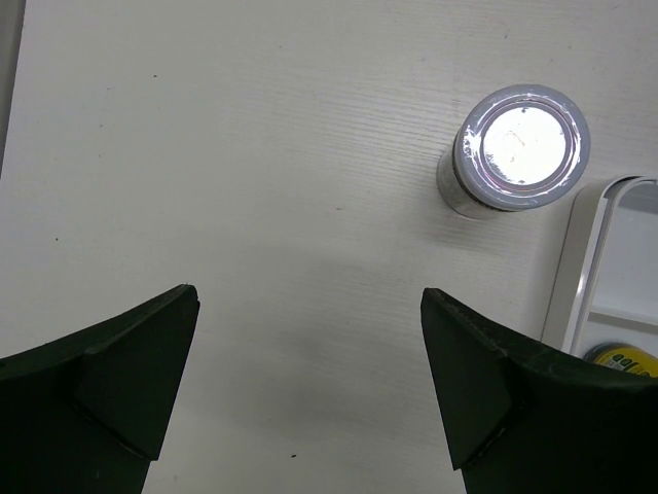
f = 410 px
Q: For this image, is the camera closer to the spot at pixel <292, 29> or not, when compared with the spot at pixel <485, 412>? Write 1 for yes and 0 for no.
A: 0
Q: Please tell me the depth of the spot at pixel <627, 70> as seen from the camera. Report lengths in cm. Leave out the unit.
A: 26.9
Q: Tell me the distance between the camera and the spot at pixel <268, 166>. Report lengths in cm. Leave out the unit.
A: 31.4
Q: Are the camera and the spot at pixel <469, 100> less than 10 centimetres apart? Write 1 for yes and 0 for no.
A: 0
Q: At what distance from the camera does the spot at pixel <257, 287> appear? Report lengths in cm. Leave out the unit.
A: 31.8
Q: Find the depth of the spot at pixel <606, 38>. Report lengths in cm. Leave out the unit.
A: 27.1
